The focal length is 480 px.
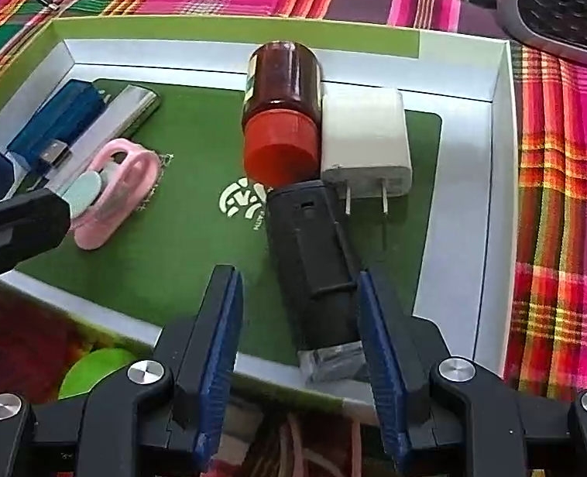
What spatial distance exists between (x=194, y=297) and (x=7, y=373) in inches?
3.35

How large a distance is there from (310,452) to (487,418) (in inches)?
2.69

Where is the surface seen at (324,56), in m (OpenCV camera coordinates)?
(0.014, -0.080, 0.200)

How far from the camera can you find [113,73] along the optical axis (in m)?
0.240

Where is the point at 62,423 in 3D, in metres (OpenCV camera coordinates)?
(-0.041, 0.035, 0.074)

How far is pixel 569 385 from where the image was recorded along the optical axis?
0.432 feet

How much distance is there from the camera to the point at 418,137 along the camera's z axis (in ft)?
0.624

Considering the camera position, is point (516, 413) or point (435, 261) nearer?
point (516, 413)

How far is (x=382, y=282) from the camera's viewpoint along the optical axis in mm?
107

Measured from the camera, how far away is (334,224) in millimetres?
152

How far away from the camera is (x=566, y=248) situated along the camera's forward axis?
0.156m

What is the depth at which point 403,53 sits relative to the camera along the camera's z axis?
7.34 inches

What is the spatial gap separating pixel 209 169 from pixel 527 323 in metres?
0.137

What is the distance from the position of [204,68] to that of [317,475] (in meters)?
0.192

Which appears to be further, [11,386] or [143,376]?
[11,386]

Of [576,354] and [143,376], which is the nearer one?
[143,376]

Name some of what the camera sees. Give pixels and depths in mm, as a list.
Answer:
- white plug adapter [368,142]: 167 mm

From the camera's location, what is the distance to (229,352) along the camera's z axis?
0.099 meters
